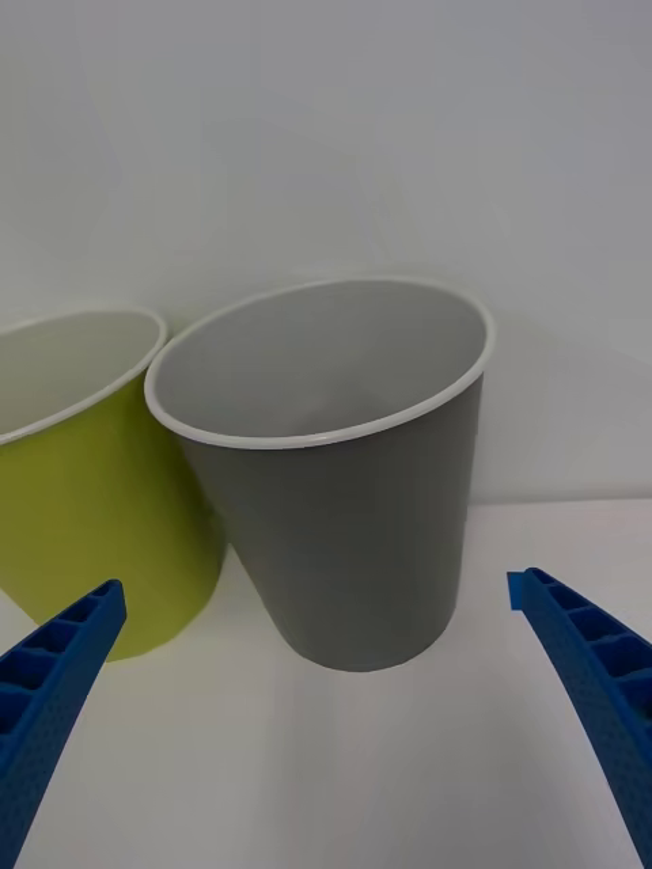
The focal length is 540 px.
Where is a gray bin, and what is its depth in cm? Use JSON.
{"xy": [353, 543], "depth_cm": 29.7}
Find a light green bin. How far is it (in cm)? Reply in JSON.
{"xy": [95, 518], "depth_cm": 34.0}
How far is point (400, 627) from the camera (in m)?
0.36
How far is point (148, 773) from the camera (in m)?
0.35
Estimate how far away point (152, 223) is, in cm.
38.5
